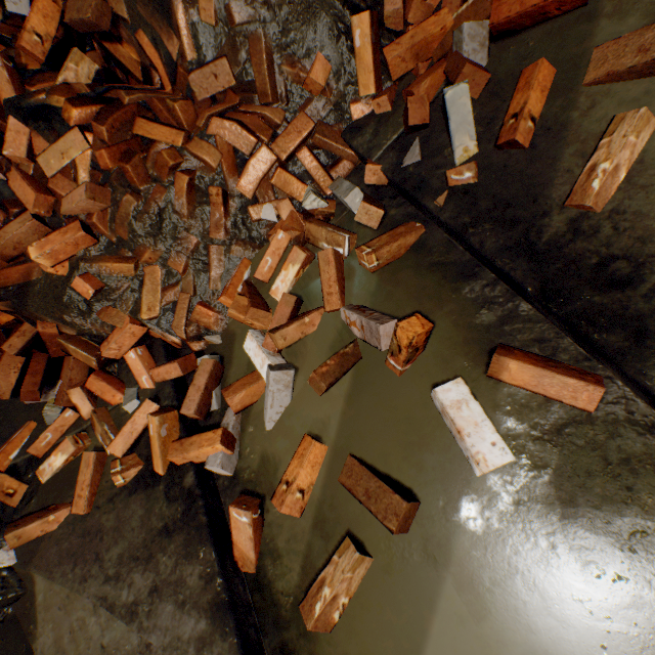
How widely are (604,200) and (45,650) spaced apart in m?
3.16

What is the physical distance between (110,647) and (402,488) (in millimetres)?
1560

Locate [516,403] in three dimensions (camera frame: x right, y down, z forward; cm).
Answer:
(66, 27, 115)

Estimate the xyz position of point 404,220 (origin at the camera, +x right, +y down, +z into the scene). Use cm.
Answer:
(38, -53, 162)

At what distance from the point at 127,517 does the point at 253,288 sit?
139 centimetres

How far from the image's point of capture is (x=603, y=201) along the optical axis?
107 cm

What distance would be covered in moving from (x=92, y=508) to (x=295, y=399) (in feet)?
4.36

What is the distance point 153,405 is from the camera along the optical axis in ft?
6.02

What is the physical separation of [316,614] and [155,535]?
917 millimetres

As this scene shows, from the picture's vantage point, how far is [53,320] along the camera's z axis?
79.3 inches

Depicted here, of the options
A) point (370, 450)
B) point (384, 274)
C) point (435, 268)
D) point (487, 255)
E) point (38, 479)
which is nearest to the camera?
point (487, 255)

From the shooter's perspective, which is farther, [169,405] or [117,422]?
[117,422]

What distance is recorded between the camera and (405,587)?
3.77 ft

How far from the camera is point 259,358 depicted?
5.65 feet

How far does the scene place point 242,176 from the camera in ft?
5.82

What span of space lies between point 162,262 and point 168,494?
130 cm

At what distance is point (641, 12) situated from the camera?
3.58 feet

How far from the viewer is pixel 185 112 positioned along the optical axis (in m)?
1.85

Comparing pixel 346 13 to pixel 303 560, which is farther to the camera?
pixel 346 13

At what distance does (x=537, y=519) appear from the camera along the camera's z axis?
1031mm

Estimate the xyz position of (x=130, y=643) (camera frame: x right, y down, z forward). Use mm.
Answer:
(-876, 1404, 1456)

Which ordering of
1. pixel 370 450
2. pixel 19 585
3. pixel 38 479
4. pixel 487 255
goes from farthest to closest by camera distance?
pixel 38 479 > pixel 19 585 > pixel 370 450 > pixel 487 255
